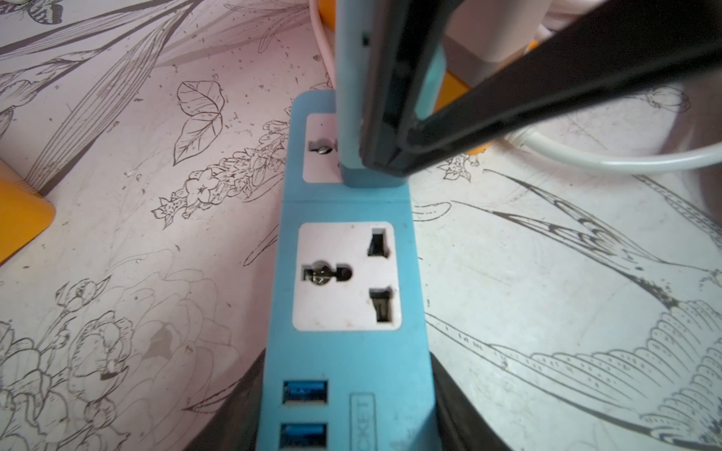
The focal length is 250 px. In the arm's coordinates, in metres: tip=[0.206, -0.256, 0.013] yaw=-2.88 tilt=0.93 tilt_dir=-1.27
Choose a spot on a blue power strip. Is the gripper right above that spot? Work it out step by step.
Blue power strip: at (347, 384)
Spot straight below the gripper: (350, 363)
Gap right in the image ~ 0.001 m
Gap up in the image ~ -0.004 m
Image right, in the arm's axes = (cos(yaw), sin(yaw)) = (cos(-2.88), sin(-2.88)) = (-0.966, -0.259)
Image up, in the arm's axes = (-sin(yaw), cos(yaw)) = (0.259, -0.966)
Move = gap right * image right + gap up * image up = 0.001 * (-0.966, -0.259) + (-0.004) * (0.259, -0.966) = (-0.002, 0.004) m
Goal = tip + move = (0.206, -0.256) + (-0.002, 0.004) = (0.204, -0.252) m
Distance to move = sqrt((-0.002)**2 + 0.004**2) = 0.004 m
Lined up (within 0.02 m)? 0.004 < 0.02, so yes
